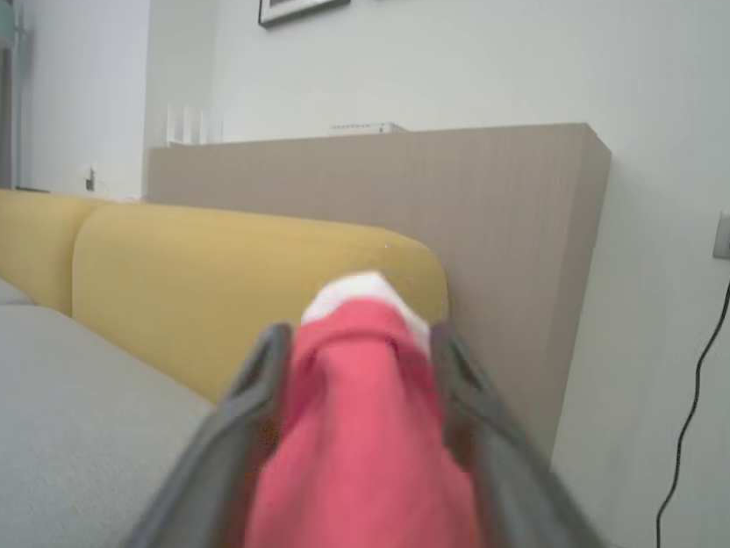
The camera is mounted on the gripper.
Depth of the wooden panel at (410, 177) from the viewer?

0.930 m

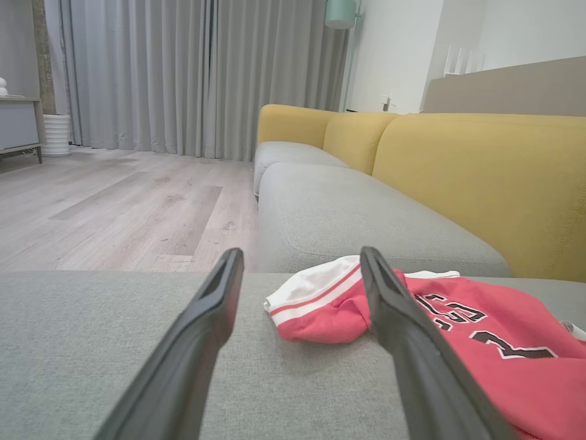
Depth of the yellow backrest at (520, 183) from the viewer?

0.726 m

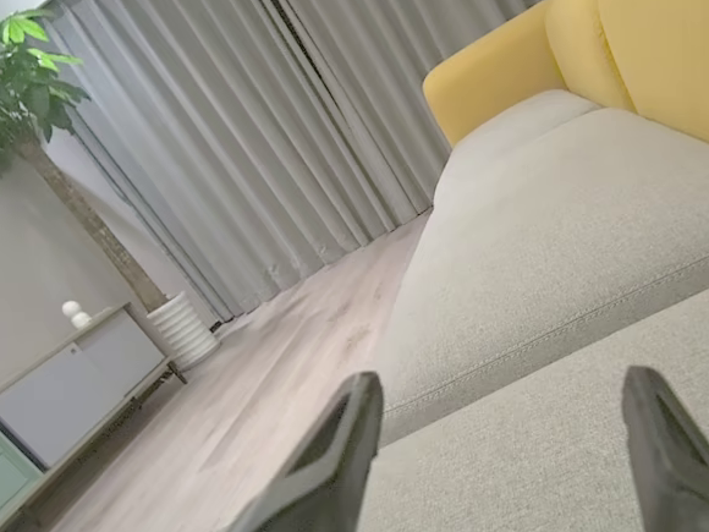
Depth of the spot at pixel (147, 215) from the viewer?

4.154 m

